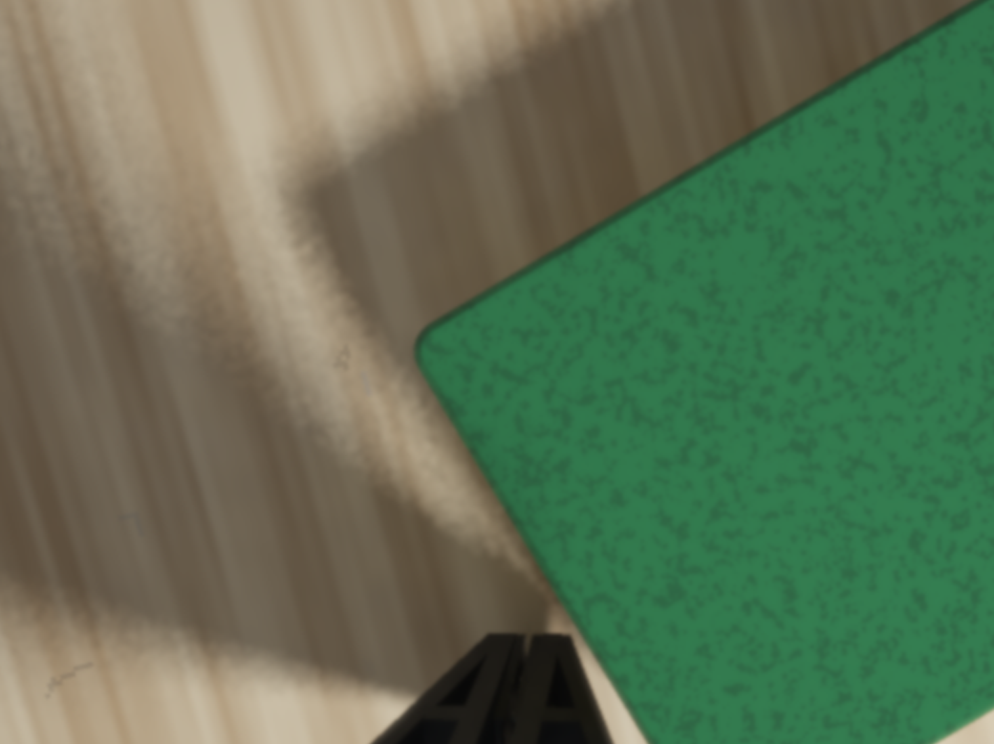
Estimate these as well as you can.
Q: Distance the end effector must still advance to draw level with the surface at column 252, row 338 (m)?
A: 0.012 metres.
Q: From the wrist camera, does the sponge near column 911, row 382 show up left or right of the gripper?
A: Right.
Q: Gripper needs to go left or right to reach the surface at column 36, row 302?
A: Left.
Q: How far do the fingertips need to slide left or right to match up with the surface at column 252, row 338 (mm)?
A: 41 millimetres left.
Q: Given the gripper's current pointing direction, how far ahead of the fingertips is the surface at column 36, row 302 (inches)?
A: 0.4 inches.
